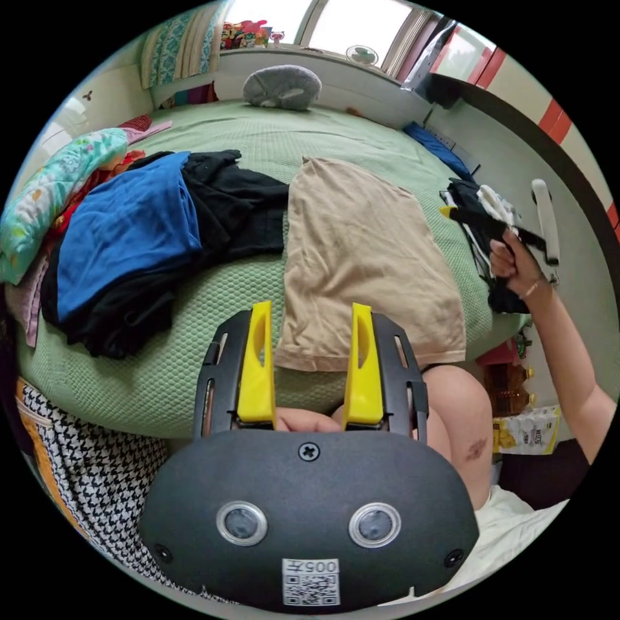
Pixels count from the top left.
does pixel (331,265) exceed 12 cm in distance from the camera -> Yes
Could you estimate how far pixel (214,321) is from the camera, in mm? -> 172 mm
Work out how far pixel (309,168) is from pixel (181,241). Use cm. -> 24.3 cm
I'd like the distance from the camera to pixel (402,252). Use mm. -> 253 mm
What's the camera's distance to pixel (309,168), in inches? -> 10.0 in
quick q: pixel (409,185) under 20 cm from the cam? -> No
